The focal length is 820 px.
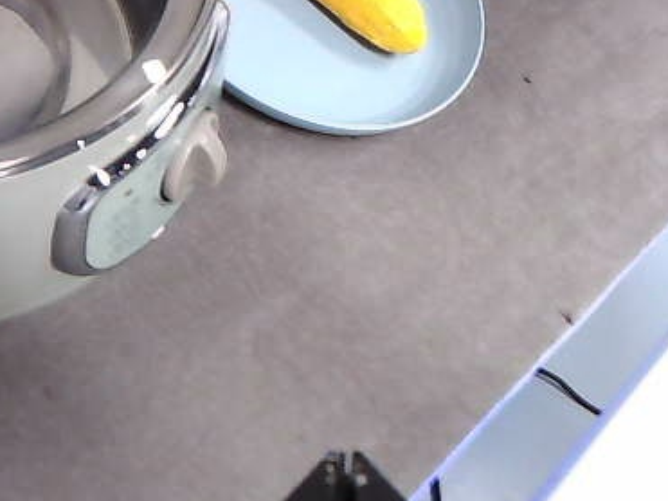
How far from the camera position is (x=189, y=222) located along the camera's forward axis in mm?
409

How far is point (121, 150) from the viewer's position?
274mm

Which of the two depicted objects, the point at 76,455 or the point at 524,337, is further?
the point at 524,337

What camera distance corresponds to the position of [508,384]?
42.1 cm

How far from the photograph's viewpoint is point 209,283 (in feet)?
1.307

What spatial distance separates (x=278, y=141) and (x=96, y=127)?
191 millimetres

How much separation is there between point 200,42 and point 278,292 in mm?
147

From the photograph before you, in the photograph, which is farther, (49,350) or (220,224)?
(220,224)

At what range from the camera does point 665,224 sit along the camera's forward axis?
504 mm

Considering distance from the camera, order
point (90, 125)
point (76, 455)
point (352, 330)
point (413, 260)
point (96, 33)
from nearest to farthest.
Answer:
point (90, 125) < point (76, 455) < point (96, 33) < point (352, 330) < point (413, 260)

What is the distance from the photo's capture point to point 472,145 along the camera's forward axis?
1.599ft

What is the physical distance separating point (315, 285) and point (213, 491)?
115 millimetres

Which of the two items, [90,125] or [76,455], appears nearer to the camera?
[90,125]

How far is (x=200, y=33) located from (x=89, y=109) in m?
0.053

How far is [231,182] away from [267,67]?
7.4 cm

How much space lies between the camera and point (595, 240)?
1.581ft

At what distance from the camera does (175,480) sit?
1.161 feet

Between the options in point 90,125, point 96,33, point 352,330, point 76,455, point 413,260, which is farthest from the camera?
point 413,260

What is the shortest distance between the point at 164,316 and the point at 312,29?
19.5cm

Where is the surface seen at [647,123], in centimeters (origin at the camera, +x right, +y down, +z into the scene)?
(20.4, -8.2, 54.0)

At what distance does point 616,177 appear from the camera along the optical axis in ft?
1.674

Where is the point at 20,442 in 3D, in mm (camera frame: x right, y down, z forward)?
(-132, 81, 342)

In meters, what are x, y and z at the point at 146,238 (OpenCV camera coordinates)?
(-0.074, -0.004, 0.325)
